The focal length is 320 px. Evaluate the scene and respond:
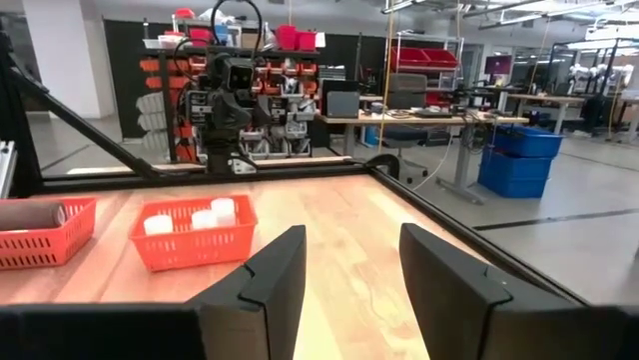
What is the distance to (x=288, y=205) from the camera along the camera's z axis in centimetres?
61.4

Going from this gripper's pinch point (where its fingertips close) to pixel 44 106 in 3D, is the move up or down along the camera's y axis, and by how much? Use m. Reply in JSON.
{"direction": "up", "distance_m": 0.160}

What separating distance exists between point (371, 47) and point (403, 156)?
1.872m

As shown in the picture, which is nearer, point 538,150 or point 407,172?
point 538,150

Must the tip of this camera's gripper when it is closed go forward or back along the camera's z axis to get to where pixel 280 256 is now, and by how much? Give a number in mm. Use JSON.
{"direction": "back", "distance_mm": 30}

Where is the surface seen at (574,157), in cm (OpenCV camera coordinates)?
(359.2, -37.0, 453.1)

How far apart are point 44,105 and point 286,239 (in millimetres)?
720

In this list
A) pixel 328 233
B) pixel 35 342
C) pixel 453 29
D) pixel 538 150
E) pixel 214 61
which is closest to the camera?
pixel 35 342

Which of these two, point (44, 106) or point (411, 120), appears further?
point (411, 120)

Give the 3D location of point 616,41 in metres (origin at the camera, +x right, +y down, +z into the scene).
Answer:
(4.456, -2.137, 4.841)

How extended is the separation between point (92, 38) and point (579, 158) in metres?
6.970

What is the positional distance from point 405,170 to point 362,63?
6.705ft

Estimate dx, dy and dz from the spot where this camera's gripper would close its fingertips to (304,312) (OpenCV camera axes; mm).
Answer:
(-28, 117, 231)

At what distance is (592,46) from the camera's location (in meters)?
4.937

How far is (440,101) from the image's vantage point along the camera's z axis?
11.981 ft

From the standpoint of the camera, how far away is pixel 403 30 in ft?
16.851

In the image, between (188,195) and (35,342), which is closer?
(35,342)

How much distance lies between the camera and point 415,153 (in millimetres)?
4231

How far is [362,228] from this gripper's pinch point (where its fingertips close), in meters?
0.428

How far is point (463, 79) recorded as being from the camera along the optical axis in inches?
202.80

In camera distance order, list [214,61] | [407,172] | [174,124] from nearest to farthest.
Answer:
[214,61], [174,124], [407,172]

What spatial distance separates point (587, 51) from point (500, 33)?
52.91 inches

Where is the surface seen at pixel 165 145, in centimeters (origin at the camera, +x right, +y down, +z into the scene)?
(-125.1, -30.8, 260.5)

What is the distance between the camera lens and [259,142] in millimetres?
2285

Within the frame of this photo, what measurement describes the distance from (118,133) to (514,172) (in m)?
4.425

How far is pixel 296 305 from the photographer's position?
0.085 m

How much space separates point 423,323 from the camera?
0.285 ft
